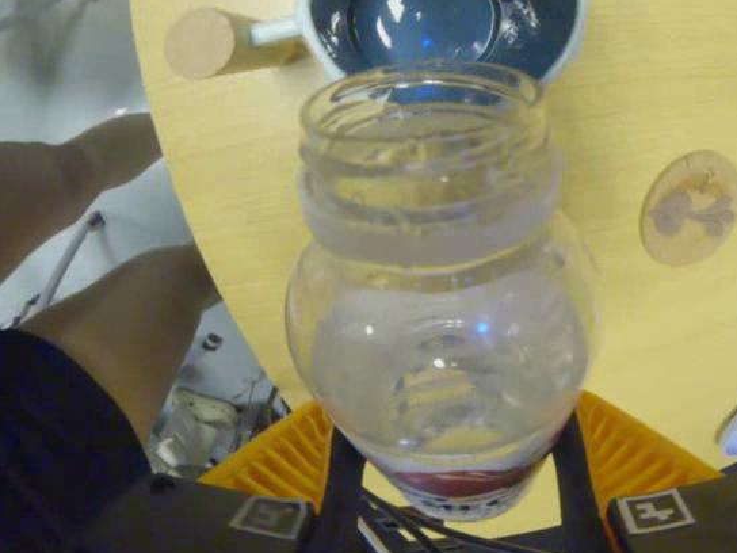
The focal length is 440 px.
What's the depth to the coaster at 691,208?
8.9 in

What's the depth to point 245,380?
58.5 in

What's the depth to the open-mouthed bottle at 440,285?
3.0 in

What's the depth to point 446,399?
3.3 in

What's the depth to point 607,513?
2.8 in

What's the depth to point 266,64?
6.1 in

